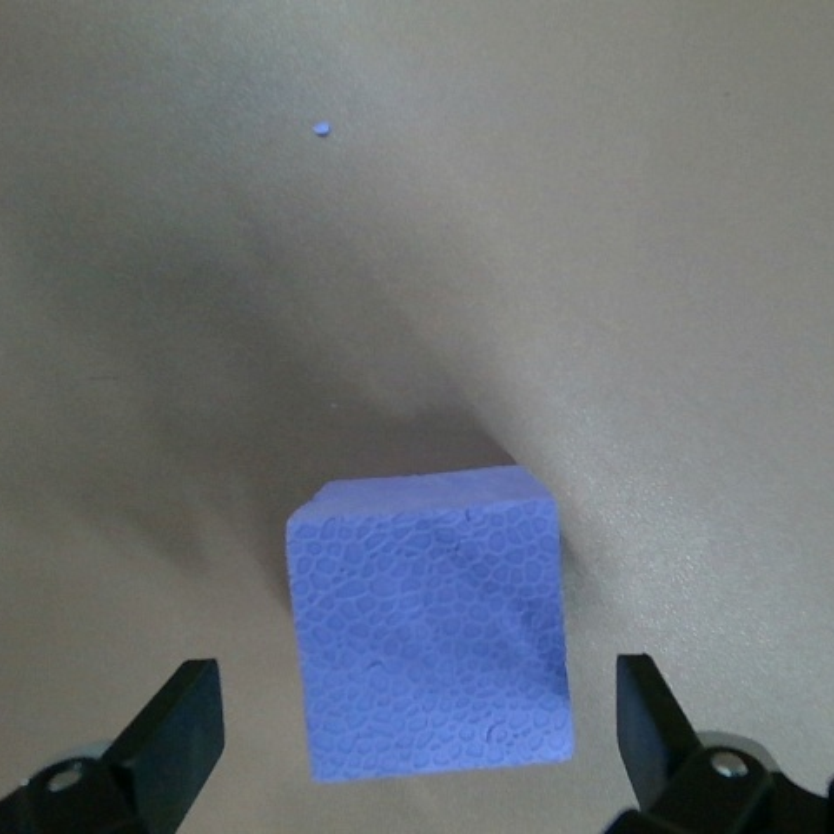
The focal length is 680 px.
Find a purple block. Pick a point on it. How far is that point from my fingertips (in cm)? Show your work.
Where the fingertips would meet: pixel (420, 664), depth ~ 16.4 cm
Purple block: pixel (428, 574), depth ~ 14.6 cm
Forward = object depth - fingertip depth = 14.6 - 16.4 = -1.8 cm
Right of the fingertips ~ 0.3 cm
Down from the fingertips ~ -2.6 cm
Distance = sqrt(forward**2 + right**2 + down**2) = sqrt((-1.8)**2 + 0.3**2 + (-2.6)**2) = 3.2 cm
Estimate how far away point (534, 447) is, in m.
0.205
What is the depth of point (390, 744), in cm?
14.8
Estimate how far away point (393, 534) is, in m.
0.145
